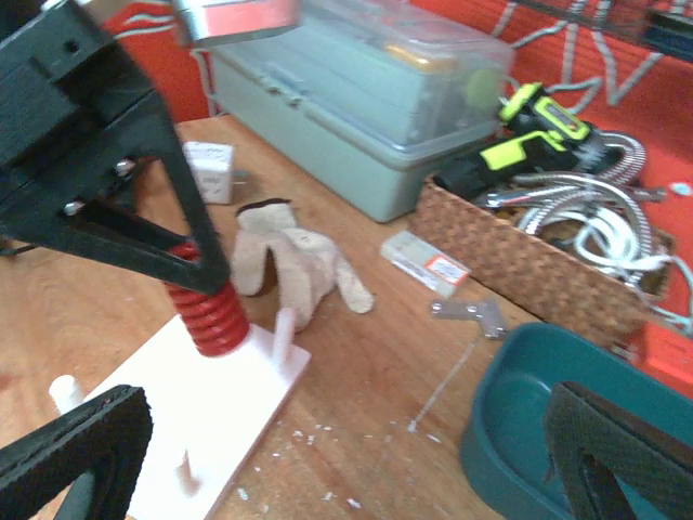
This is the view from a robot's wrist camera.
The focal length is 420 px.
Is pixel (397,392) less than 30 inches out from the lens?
yep

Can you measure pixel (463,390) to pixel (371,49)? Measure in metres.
0.365 metres

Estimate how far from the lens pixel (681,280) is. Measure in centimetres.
51.2 centimetres

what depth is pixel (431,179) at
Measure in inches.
19.2 inches

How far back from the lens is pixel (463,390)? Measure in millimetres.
378 millimetres

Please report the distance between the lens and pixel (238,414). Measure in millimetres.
309 millimetres

